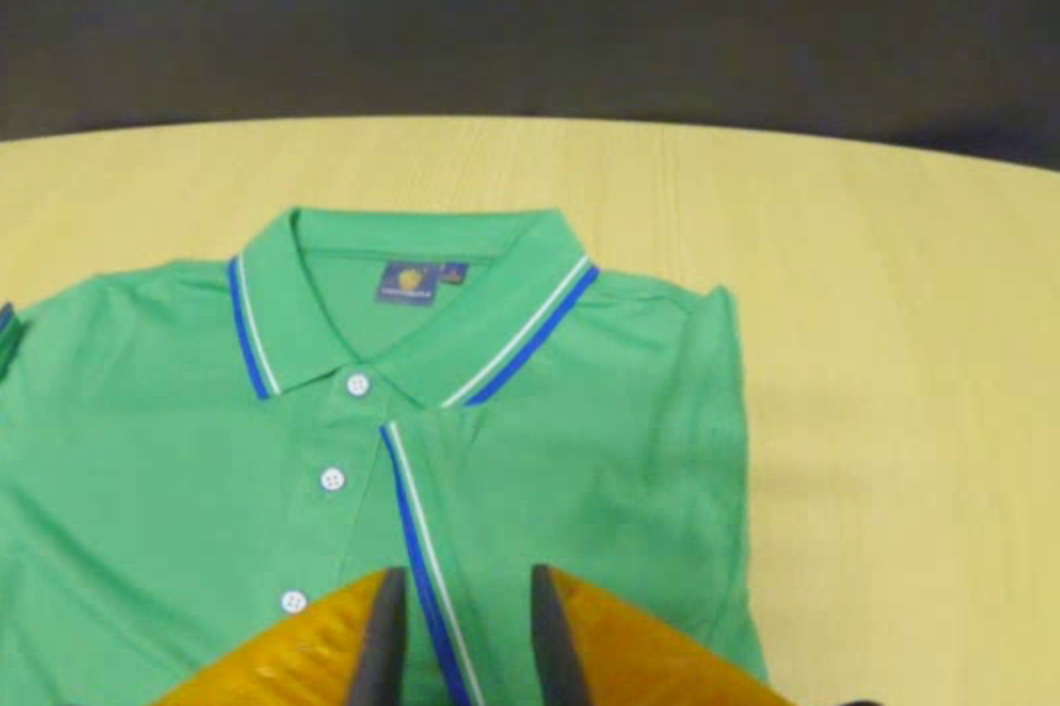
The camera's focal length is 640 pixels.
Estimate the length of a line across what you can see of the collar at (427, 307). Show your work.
Actual span: about 15.8 cm
Opposite edges: (234, 306), (568, 309)
Span in the image = sqrt((568 - 234)^2 + (309 - 306)^2) = 334 px
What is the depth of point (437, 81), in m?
0.394
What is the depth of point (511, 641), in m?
0.177
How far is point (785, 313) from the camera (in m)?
0.271
